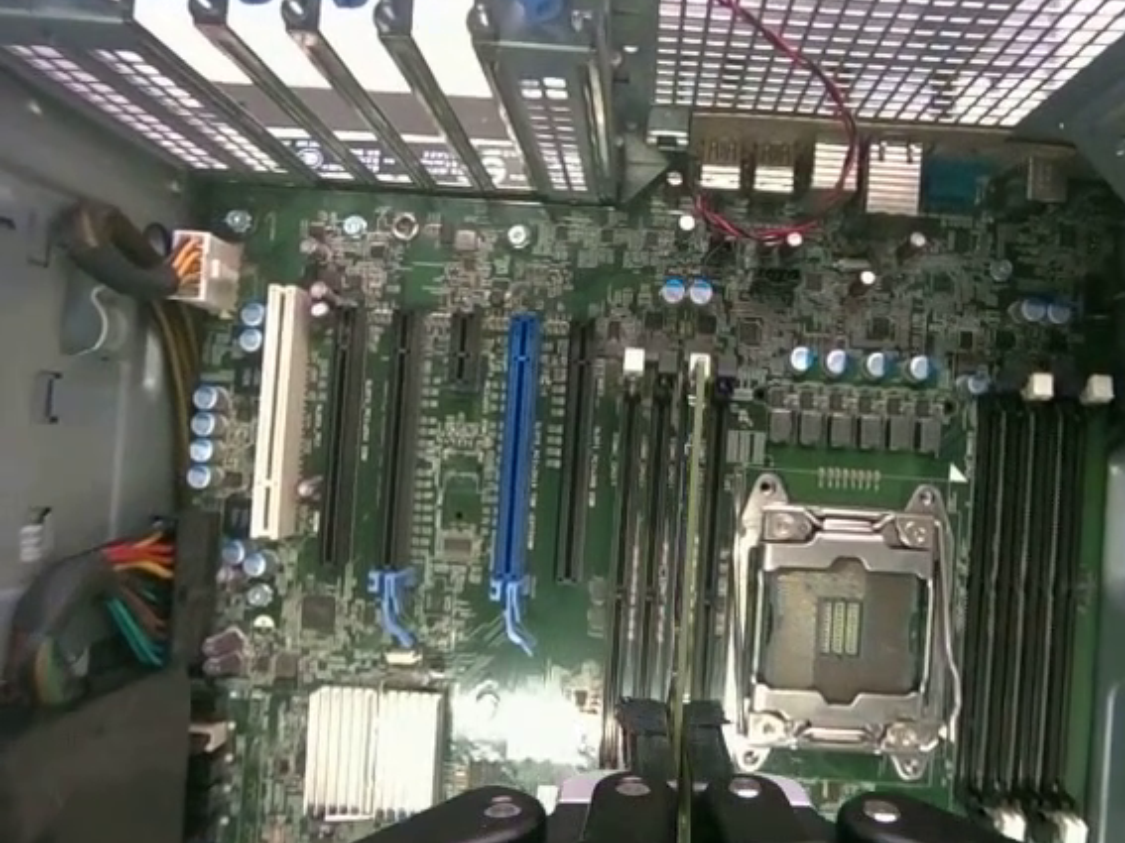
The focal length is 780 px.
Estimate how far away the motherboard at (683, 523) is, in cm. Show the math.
True span ~ 30.5 cm
Edges: (225, 530), (1098, 517)
Apparent span = sqrt((1098 - 225)**2 + (530 - 517)**2) = 873 px
Distance from the camera = focal length * true span / apparent span = 780 * 30.5 / 873 = 27.3 cm
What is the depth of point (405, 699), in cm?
26.7
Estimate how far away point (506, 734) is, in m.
0.271
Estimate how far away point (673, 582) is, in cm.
27.1
